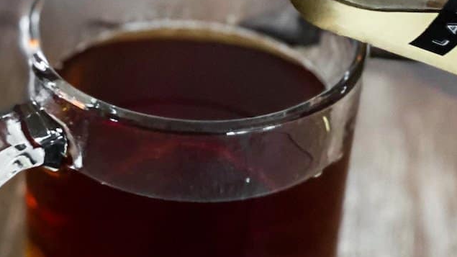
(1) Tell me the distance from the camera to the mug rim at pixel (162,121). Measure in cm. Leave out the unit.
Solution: 35.2
